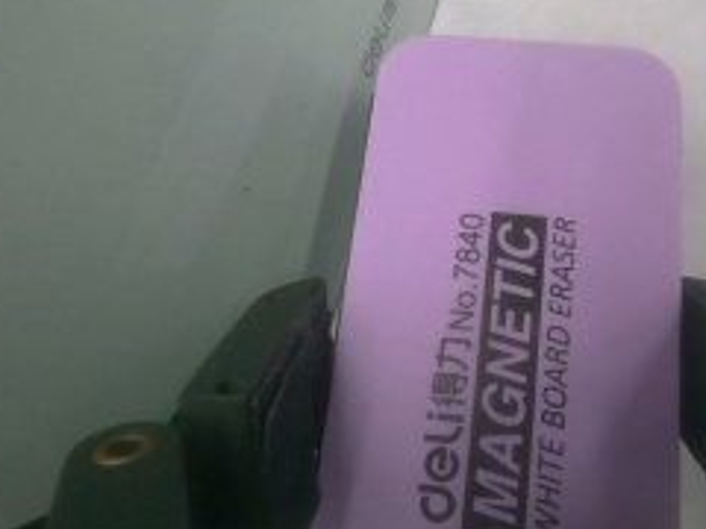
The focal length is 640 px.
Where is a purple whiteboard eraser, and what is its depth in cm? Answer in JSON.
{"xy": [495, 527], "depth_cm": 7.5}
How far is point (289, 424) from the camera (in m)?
0.072
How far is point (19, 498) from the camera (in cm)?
7.1
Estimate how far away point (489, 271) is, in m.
0.084
